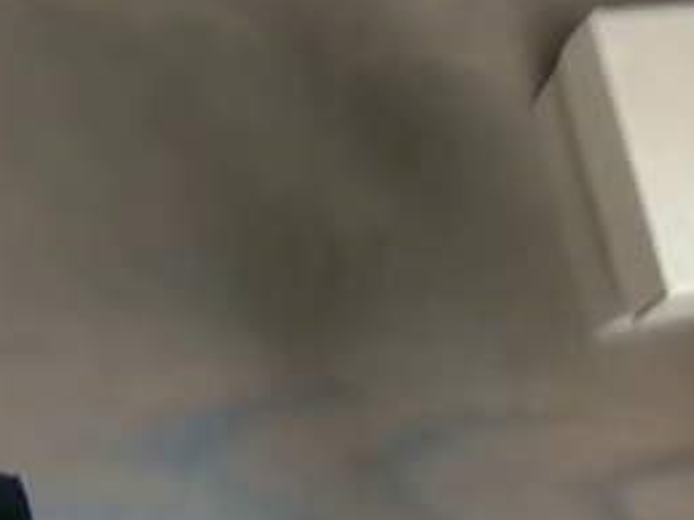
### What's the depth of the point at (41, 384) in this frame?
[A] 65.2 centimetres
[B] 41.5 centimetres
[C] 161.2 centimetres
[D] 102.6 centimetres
[B]

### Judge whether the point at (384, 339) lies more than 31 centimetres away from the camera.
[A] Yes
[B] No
[A]

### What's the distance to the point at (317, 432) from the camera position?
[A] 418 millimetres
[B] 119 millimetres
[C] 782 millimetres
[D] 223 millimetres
[A]

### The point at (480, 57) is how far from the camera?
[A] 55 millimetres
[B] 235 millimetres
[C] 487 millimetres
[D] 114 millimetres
[C]

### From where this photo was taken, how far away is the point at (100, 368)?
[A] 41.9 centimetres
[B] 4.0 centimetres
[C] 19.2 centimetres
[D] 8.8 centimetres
[A]

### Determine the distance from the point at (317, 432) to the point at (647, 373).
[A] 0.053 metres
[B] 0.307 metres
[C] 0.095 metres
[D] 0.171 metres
[D]

